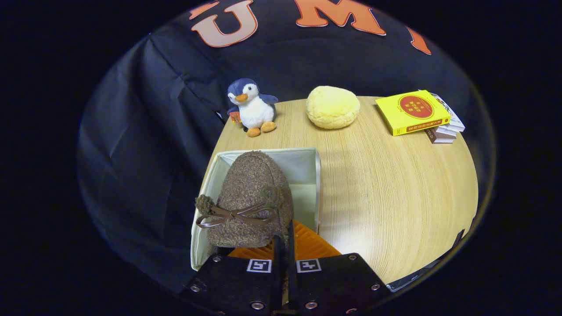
Query: What's the camera's distance to the round yellow bun-shaped cushion at (333, 107)?
(A) 13.7 in
(B) 4.8 in
(C) 8.1 in
Result: A
Query: What's the camera depth reading for the slipper-like shoe at (252, 199)?
(A) 9.1 in
(B) 2.8 in
(C) 5.0 in
Result: C
Query: What depth does the camera see the orange ribbed sole at (307, 245) at?
(A) 2.0 in
(B) 3.6 in
(C) 6.6 in
(D) 12.0 in
Result: B
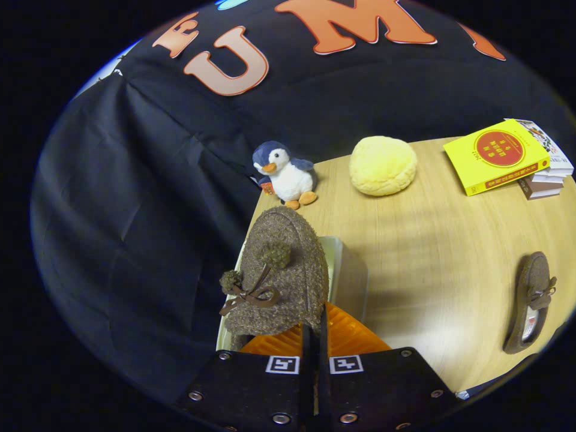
Query: What's the camera's distance to the bun at (381, 164)?
(A) 29.4 in
(B) 20.7 in
(C) 14.6 in
(D) 10.3 in
Result: C
Query: What's the camera depth reading for the light wooden counter at (435, 252)?
(A) 6.7 in
(B) 11.9 in
Result: B
Query: What depth does the camera see the small blue-and-white plush penguin at (285, 174) at?
(A) 20.7 in
(B) 9.6 in
(C) 4.4 in
(D) 2.1 in
Result: A
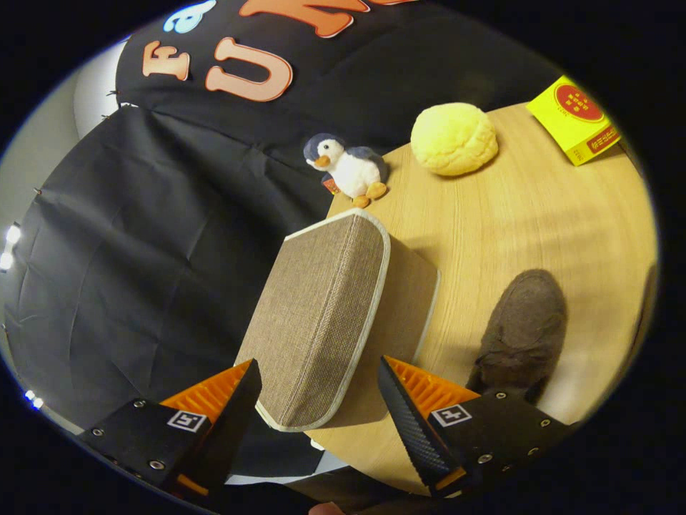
Query: What's the camera's distance to the box at (411, 286)?
(A) 11.2 in
(B) 5.2 in
Result: A
Query: What's the camera depth reading for the bun at (454, 139)?
(A) 5.8 in
(B) 23.2 in
(C) 11.6 in
Result: C
Query: What depth does the camera see the penguin at (347, 168) at?
(A) 81.6 in
(B) 40.3 in
(C) 9.9 in
(D) 19.9 in
Result: D
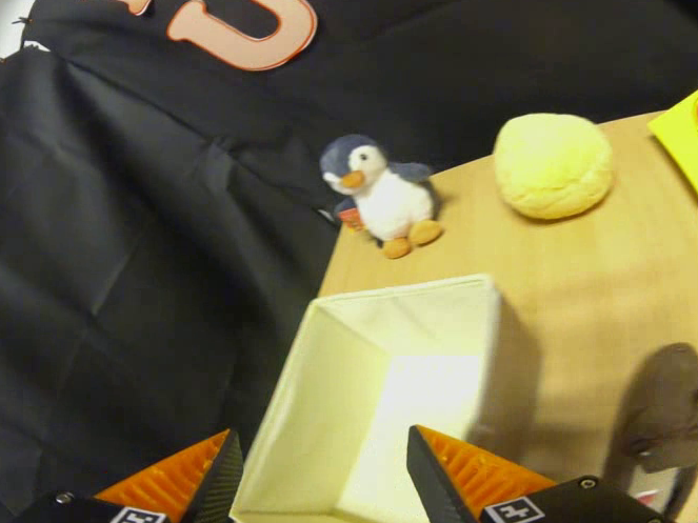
Query: What's the camera's distance to the box at (362, 427)?
(A) 30.1 in
(B) 14.2 in
(C) 6.7 in
(D) 3.2 in
Result: B
Query: What's the camera depth reading for the penguin at (383, 194)?
(A) 41.0 in
(B) 20.5 in
(C) 81.9 in
Result: B
Query: What depth does the camera see the yellow ball at (552, 164) at?
(A) 8.1 in
(B) 13.4 in
Result: B
